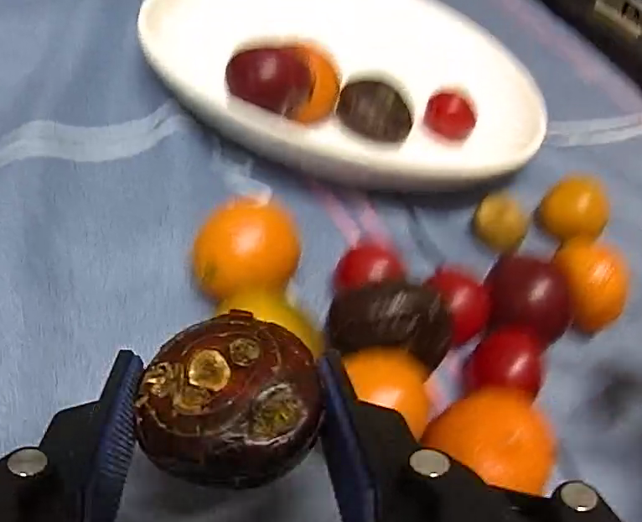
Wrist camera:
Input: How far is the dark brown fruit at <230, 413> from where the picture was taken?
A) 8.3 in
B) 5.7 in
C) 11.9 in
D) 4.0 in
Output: D
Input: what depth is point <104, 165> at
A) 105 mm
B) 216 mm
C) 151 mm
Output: B
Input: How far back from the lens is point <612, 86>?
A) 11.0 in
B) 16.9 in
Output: B
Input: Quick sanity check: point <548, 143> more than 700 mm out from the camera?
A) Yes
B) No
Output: B
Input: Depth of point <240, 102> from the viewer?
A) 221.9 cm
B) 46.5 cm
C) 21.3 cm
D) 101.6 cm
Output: C
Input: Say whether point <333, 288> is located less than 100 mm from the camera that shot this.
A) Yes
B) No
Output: B
